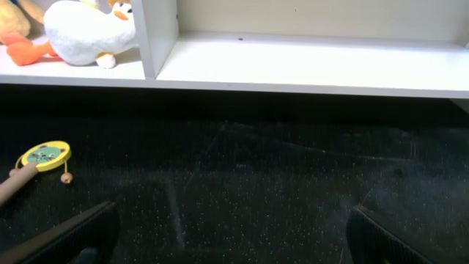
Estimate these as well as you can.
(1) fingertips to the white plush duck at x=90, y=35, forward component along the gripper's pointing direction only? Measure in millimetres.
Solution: Approximately 228 millimetres
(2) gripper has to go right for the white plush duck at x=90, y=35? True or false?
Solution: False
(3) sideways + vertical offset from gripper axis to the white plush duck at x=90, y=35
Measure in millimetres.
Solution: Left by 174 millimetres and up by 43 millimetres
